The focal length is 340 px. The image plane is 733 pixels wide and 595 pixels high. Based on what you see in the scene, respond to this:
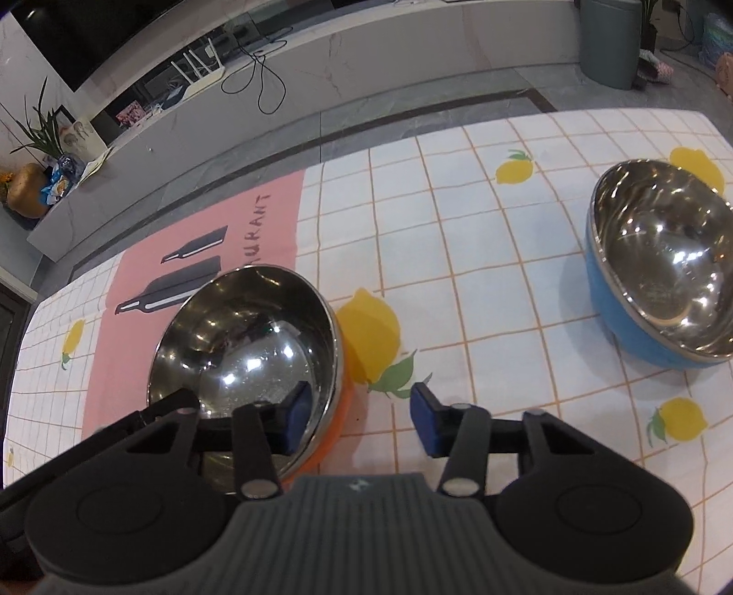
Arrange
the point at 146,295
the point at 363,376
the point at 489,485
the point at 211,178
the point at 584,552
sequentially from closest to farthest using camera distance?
the point at 584,552 → the point at 489,485 → the point at 363,376 → the point at 146,295 → the point at 211,178

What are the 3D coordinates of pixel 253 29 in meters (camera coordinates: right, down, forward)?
(-0.442, -1.143, 1.007)

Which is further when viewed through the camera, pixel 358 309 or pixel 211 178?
pixel 211 178

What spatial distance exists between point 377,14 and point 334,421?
1.34m

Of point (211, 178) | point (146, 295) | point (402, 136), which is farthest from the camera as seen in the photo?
point (211, 178)

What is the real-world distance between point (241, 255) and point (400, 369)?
186 millimetres

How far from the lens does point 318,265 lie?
0.27m

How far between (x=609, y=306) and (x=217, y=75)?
1.42 meters

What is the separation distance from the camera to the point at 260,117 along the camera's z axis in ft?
3.77

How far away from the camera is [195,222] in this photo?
36.3cm

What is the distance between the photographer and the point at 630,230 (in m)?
0.15

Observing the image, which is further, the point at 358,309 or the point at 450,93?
the point at 450,93

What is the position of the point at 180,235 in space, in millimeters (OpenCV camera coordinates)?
(-213, -85, 360)

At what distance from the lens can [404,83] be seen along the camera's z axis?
1.09m

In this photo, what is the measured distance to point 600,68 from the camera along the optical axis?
31.51 inches

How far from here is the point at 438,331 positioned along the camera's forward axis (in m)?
0.21

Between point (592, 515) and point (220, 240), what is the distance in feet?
1.16

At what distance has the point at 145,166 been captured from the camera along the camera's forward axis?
4.062ft

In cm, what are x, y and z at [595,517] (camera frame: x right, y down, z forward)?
(4.1, 3.6, 4.1)

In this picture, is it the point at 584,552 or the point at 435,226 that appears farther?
the point at 435,226

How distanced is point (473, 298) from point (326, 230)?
0.444 feet

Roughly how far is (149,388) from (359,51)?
1248 mm

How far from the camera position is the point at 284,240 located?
0.29m
